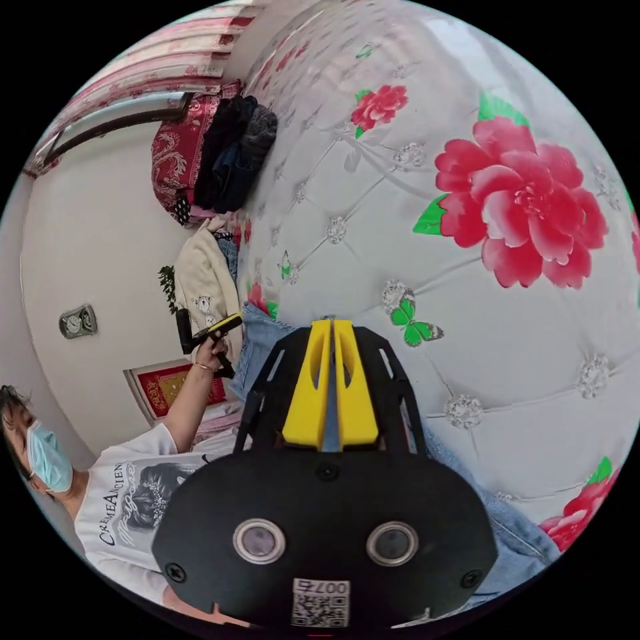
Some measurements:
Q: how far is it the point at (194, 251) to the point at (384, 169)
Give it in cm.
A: Estimated: 89.5 centimeters.
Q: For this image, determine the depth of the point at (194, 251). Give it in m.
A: Maybe 0.717 meters.
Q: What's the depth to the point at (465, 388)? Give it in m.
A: The point at (465, 388) sits about 0.138 meters away.
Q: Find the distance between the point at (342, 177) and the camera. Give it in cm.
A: Roughly 20.9 centimeters.
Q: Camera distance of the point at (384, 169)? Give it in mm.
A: That's 160 millimeters.
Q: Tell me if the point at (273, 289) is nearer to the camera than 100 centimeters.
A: Yes.
